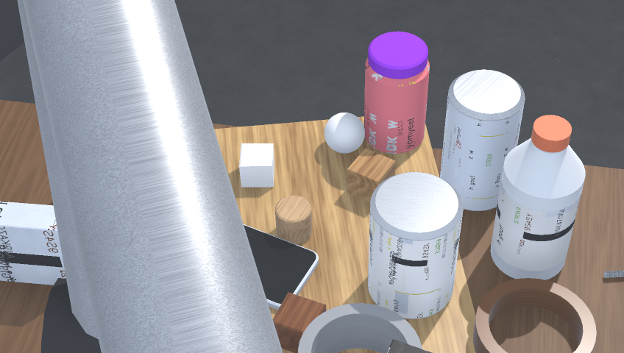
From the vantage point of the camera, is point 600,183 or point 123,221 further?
point 600,183

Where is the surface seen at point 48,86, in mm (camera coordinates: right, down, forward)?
(-117, -40, 467)

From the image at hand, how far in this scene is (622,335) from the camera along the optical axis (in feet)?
2.892

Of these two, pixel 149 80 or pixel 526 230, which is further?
pixel 526 230

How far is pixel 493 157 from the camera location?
92.8cm

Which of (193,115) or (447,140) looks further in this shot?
(447,140)

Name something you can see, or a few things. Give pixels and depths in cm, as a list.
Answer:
- cube (257,165): 98.7 cm

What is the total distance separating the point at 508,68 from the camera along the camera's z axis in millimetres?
2459

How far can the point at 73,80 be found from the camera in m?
0.451

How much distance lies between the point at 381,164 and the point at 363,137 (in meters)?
0.054

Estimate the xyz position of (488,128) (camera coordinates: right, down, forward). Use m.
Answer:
(0.151, -0.041, 0.902)

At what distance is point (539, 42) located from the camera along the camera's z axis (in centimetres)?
252.6

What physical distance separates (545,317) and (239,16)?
6.028 ft

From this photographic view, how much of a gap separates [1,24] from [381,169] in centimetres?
36.4

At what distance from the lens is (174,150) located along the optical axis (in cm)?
43.2

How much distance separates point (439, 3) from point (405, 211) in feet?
6.169

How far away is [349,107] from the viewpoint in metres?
2.375

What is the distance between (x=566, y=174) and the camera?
2.774 feet
